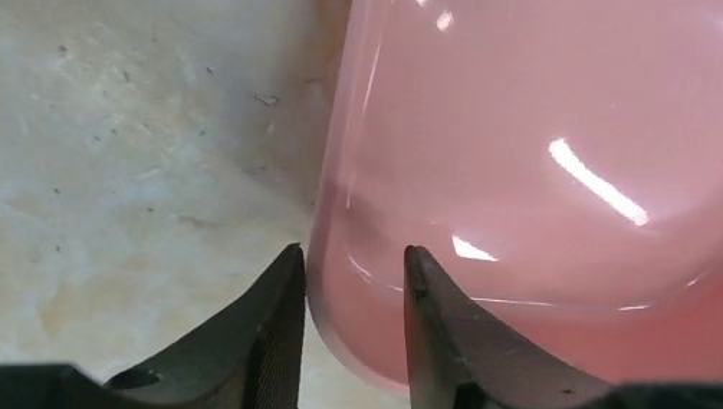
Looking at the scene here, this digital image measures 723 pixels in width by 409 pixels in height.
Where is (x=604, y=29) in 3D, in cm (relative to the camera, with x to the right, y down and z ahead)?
(5.5, -4.0, 14.0)

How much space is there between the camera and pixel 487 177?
0.523 ft

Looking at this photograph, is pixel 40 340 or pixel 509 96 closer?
pixel 509 96

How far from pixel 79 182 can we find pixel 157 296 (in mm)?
40

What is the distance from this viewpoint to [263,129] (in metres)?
0.147

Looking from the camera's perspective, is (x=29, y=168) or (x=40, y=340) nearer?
(x=29, y=168)

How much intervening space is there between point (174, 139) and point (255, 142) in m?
0.019

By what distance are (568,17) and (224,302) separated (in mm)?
116

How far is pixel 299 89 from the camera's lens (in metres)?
0.142

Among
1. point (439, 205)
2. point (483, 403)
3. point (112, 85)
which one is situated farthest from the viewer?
point (439, 205)

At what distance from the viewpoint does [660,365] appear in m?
0.185

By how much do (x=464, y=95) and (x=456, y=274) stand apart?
0.055 metres

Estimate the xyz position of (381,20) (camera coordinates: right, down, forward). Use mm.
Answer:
(4, -40, 134)

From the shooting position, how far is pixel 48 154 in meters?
0.144

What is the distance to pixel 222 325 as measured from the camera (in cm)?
9.8

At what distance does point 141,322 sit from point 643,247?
0.145 m

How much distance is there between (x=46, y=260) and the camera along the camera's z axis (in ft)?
0.529

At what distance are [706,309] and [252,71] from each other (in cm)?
15.0

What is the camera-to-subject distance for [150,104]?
13.9cm

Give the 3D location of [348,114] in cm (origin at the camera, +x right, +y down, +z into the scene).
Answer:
(-0.3, -2.1, 14.4)

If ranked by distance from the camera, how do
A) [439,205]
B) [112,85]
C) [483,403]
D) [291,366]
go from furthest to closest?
[439,205], [112,85], [291,366], [483,403]

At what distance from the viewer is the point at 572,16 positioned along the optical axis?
138mm

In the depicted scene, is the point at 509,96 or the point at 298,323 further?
the point at 509,96
